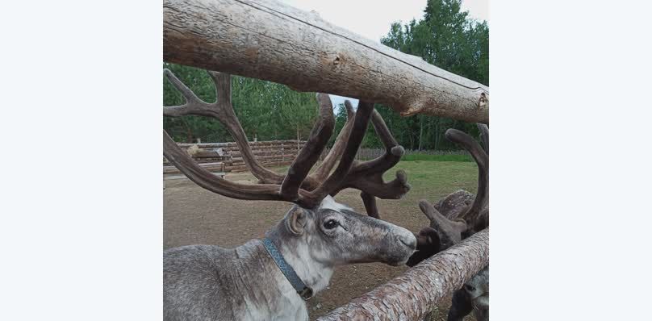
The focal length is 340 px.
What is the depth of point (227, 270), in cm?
99.0
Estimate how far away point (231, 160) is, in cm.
128.8
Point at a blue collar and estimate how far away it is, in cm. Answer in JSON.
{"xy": [287, 270], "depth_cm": 100.6}
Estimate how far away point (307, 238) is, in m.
1.048
